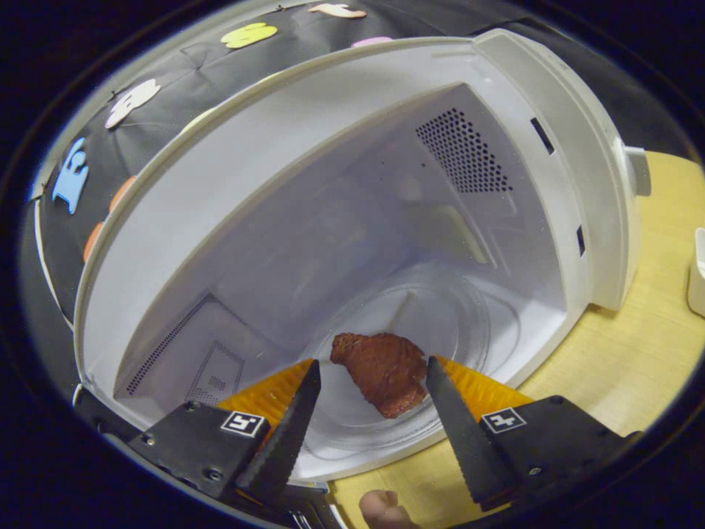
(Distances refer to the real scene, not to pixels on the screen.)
point (455,347) to point (291,314) straight line: 22 cm
point (537,283) depth (from camera): 14 cm
point (503,363) depth value: 13 cm
